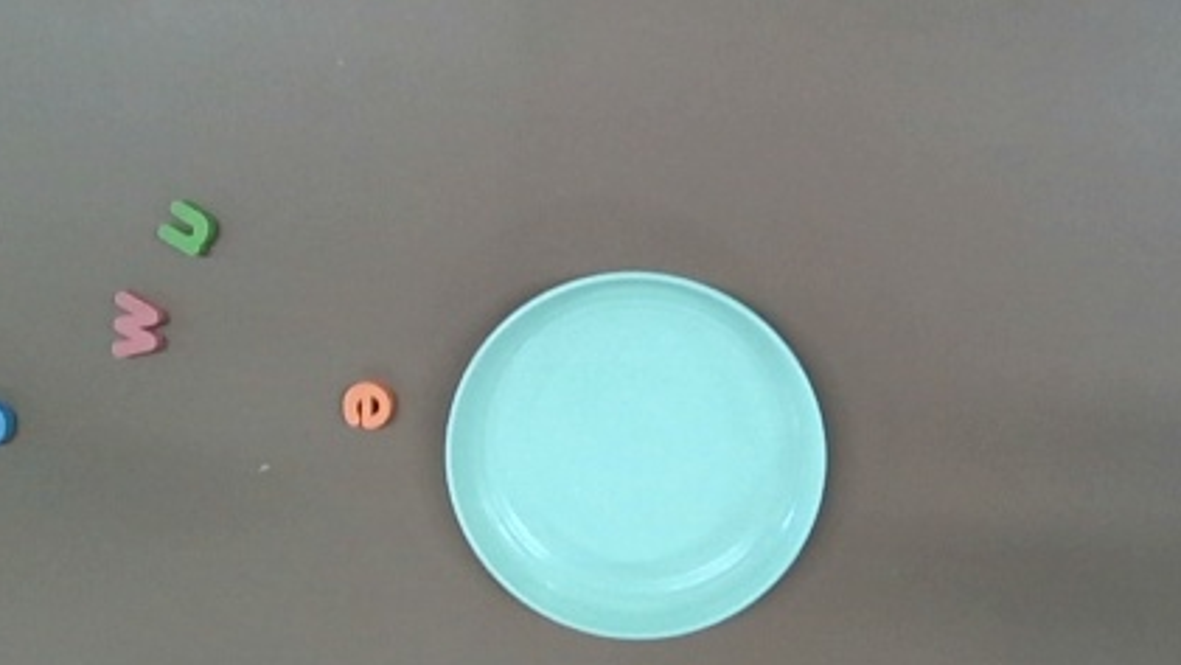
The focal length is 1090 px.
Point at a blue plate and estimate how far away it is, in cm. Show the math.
Pixel: (638, 439)
Endpoints: (447, 455), (823, 455)
Span in the image = 823 − 447 = 376 px
Real span ≈ 19.8 cm
Depth = focal length × real span ÷ span in the image = 1090 × 19.8 ÷ 376 = 57.4 cm
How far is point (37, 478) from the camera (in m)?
0.602
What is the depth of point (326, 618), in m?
0.611
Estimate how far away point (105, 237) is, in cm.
57.8
